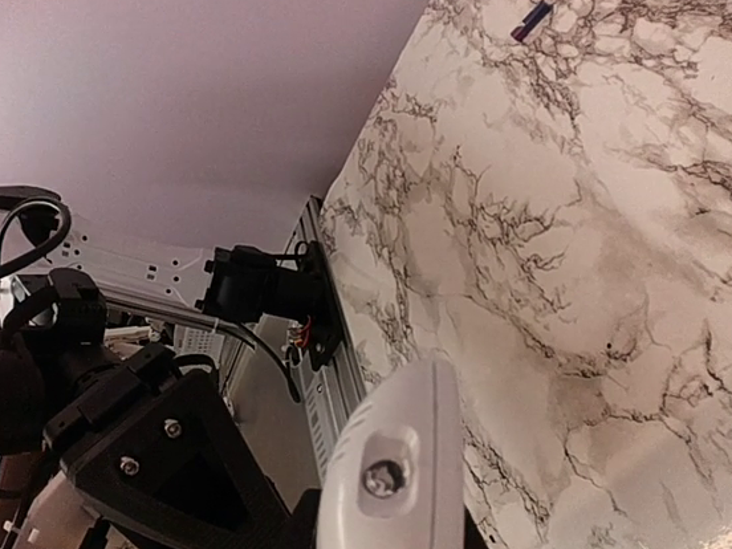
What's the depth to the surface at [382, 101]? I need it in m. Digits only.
0.575
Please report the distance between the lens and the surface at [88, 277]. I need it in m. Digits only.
0.266
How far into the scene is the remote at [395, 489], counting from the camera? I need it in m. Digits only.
0.053
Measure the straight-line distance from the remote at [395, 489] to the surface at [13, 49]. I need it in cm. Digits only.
75.2
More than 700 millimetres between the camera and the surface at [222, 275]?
No
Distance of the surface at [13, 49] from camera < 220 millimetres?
No
